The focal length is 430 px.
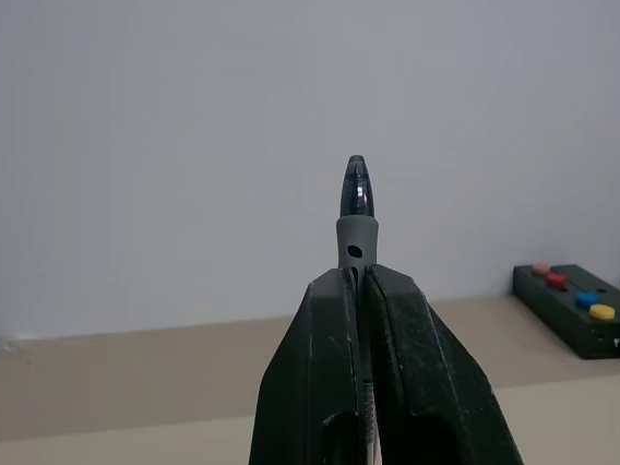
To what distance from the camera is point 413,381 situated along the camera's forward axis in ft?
0.20

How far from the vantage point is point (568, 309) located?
0.46m

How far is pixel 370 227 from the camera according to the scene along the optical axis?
0.348ft

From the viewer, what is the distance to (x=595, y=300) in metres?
0.45

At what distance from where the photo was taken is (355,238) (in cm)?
10.4

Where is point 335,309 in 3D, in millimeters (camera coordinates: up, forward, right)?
(-13, 75, 4)

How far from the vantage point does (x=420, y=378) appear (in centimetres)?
6.2

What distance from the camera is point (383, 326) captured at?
0.236ft

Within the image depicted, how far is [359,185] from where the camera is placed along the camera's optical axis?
0.11 metres

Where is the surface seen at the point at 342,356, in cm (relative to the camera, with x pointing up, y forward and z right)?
(-1.9, 6.4, 0.5)

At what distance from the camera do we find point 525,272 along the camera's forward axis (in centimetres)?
55.9

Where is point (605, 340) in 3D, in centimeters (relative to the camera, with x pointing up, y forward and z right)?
(-10.8, 41.9, 29.7)
